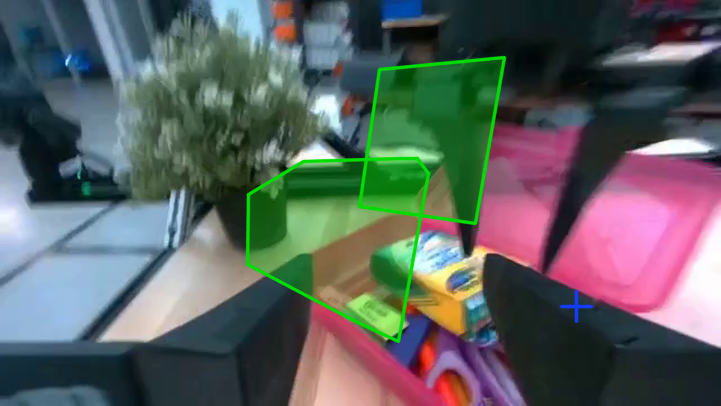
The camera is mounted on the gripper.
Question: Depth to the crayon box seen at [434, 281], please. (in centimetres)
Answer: 24.8 cm

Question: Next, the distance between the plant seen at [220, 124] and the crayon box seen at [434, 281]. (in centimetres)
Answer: 20.1 cm

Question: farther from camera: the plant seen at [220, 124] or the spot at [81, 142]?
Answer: The spot at [81, 142]

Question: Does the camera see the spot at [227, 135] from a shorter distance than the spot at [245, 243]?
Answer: Yes

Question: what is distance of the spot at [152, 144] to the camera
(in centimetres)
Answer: 28.8 cm

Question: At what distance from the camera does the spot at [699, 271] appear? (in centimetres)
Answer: 31.5 cm

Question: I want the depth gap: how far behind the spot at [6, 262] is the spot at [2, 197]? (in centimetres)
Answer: 34.4 cm

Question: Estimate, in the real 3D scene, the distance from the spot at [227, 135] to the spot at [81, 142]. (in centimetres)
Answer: 36.7 cm

